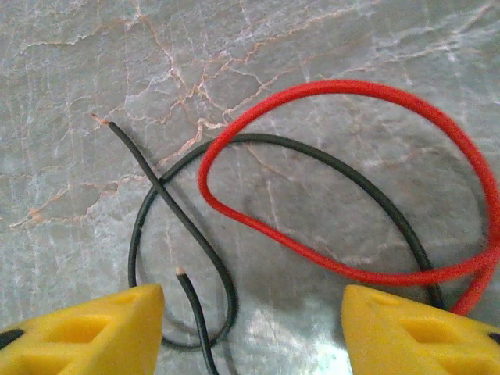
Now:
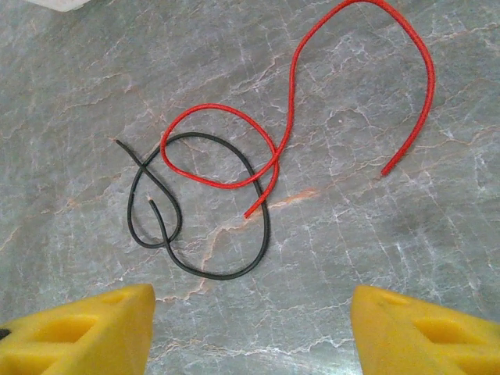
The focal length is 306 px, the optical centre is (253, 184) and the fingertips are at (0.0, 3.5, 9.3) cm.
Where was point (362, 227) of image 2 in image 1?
out of view
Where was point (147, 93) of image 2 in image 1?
[171, 34]
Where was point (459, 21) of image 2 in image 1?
out of view
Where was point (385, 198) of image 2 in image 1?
out of view
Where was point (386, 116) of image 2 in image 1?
out of view
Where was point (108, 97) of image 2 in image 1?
[96, 34]
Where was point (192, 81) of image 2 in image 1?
[274, 18]
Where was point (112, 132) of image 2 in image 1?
[102, 104]
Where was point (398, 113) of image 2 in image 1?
out of view
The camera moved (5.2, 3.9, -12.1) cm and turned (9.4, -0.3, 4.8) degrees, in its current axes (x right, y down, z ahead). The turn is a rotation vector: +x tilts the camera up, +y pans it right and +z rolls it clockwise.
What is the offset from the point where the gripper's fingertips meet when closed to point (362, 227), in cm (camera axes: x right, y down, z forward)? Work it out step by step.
In image 1: out of view, so can't triangulate
Estimated depth: about 17.0 cm
Right of the camera = (x - centre x) * depth / focal length = (362 - 253) * 17.0 / 306 = 6.1 cm
Down from the camera = (y - centre y) * depth / focal length = (227 - 184) * 17.0 / 306 = 2.4 cm
From the fingertips = (right, down, depth) - fingertips = (6.1, 2.4, 17.0) - (0.0, 3.5, 9.3) = (6.1, -1.1, 7.7) cm
Between the fingers? no
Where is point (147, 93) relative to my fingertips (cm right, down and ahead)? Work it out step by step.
In image 1: (171, 34)
Lens distortion: small
Without the rotation = (171, 34) rotated by (-9.4, 0.3, -4.8) degrees = (168, 99)
Disparity in x = 168 - 147 = 21 px
Pixels from centre = 168 - 253 = -85 px
Depth = (focal length * move right - pixels from centre * move ahead) / disparity = (306 * 5.2 - (-85) * (-12.1)) / 21 = (1591.2 - 1028.5) / 21 = 562.7 / 21 = 26.8 cm
Right of the camera = (x - centre x) * depth / focal length = (147 - 253) * 26.8 / 306 = -9.3 cm
Down from the camera = (y - centre y) * depth / focal length = (93 - 184) * 26.8 / 306 = -8.0 cm
From the fingertips = (right, down, depth) - fingertips = (-9.3, -8.0, 26.8) - (0.0, 3.5, 9.3) = (-9.3, -11.5, 17.5) cm
Between the fingers? no
